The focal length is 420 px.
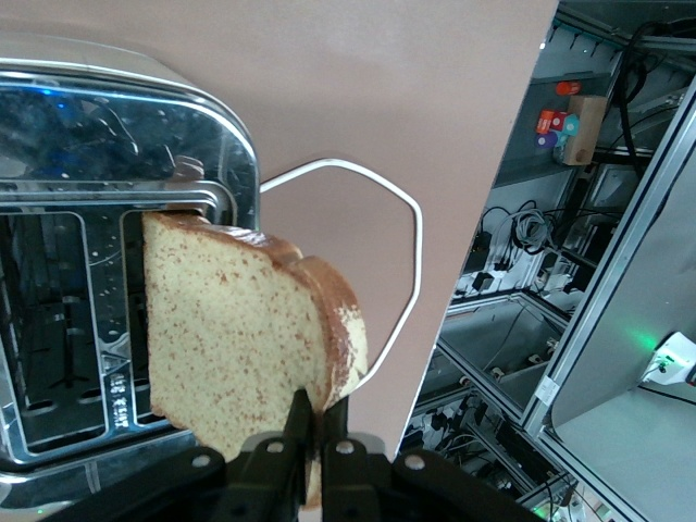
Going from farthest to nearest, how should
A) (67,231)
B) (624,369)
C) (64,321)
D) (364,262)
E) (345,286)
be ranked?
(624,369)
(364,262)
(64,321)
(67,231)
(345,286)

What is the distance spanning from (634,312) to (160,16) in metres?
1.296

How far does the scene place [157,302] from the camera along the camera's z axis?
0.662ft

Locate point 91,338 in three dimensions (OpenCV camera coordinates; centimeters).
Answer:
(-13.3, 3.9, 21.4)

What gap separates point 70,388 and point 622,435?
1583 millimetres

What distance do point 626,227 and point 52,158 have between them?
3.642ft

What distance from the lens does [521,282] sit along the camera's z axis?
79.76 inches

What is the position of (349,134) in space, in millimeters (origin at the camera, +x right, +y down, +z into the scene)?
(-1, -134, 437)

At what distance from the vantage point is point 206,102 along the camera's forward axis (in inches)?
7.44

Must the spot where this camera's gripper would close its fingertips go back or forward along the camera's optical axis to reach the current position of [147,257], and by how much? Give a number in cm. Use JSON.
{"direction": "forward", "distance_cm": 3.6}

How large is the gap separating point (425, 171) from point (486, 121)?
10.2cm

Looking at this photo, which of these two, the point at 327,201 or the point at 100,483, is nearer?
the point at 100,483

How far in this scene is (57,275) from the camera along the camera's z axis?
0.202 metres

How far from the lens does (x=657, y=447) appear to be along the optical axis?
1.312 meters

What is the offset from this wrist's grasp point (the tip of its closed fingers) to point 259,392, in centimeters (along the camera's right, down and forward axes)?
(-2.5, -0.9, 0.1)

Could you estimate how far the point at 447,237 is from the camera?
590 millimetres

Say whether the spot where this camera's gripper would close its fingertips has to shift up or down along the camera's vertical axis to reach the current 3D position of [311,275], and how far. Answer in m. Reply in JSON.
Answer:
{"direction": "up", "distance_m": 0.055}

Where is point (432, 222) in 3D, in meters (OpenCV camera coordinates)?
(0.108, -0.054, 0.560)

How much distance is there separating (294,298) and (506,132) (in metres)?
0.496

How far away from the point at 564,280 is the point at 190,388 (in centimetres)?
234.6

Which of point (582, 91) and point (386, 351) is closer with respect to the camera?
point (386, 351)

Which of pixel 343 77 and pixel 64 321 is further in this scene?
pixel 343 77

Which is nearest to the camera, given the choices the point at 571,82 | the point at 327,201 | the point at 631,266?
the point at 327,201

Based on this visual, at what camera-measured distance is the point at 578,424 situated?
1.340 meters

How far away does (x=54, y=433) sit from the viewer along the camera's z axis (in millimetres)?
231

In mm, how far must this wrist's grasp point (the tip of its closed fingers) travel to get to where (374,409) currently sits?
571

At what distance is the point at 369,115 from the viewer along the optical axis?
0.438m
